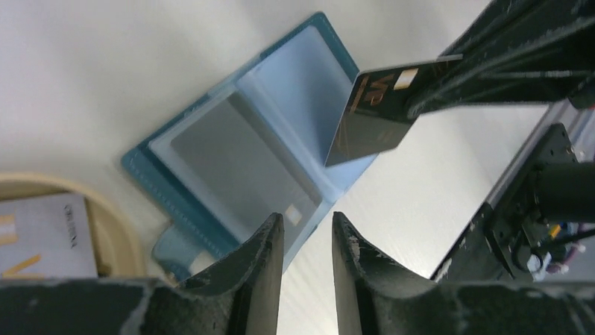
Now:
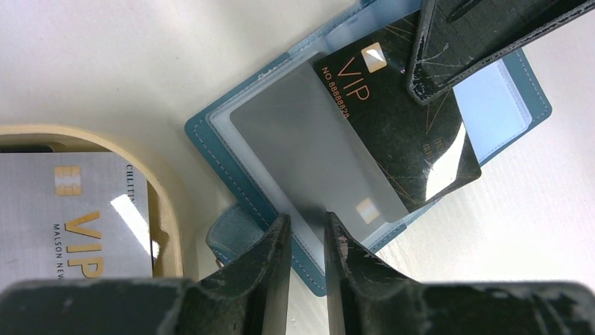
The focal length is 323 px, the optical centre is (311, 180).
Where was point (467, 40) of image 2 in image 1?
moved
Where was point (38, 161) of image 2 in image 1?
out of view
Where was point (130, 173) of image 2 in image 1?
[69, 213]
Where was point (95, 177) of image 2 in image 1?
[32, 222]
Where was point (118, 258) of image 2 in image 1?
hidden
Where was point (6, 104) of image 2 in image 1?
out of view
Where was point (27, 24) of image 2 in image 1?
out of view
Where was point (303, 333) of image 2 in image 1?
hidden
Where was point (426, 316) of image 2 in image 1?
on the gripper
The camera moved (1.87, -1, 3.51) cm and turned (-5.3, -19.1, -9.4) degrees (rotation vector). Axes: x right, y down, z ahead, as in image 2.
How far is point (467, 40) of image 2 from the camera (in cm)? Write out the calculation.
Same point in image 1: it moved, so can't triangulate
Depth ≈ 12.2 cm
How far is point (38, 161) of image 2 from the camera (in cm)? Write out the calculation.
Same point in image 1: out of view, so can't triangulate
Depth ≈ 11.8 cm
